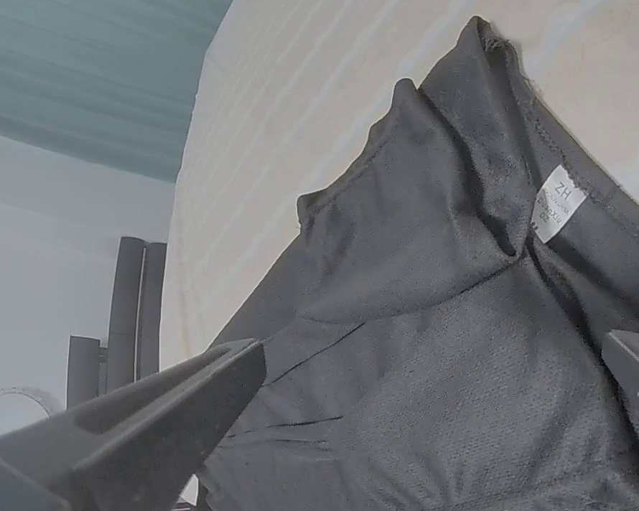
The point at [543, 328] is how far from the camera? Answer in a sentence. Measured from the camera, the point at [543, 328] is 115 millimeters away.
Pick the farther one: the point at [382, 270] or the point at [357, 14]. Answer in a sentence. For the point at [382, 270] versus the point at [357, 14], the deeper object is the point at [357, 14].
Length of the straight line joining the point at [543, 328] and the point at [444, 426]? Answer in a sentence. The point at [444, 426] lies at a distance from the point at [543, 328] of about 62 millimeters.
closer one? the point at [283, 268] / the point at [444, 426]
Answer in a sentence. Depth-wise, of the point at [283, 268] and the point at [444, 426], the nearer is the point at [444, 426].
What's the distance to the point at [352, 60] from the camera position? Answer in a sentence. The camera's distance to the point at [352, 60] comes out to 285 millimeters.
